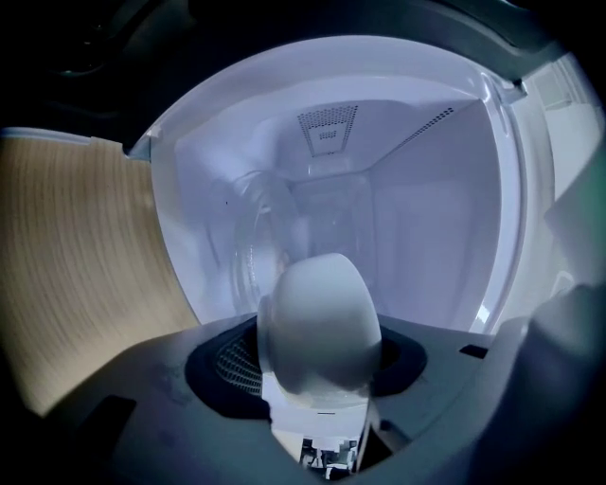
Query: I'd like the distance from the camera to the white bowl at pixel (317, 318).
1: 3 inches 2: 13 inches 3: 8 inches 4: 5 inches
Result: 1
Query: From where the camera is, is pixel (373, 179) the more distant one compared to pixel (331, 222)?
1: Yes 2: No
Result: 2
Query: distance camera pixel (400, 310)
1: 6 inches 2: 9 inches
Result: 2
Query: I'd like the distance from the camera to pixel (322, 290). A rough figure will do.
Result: 3 inches
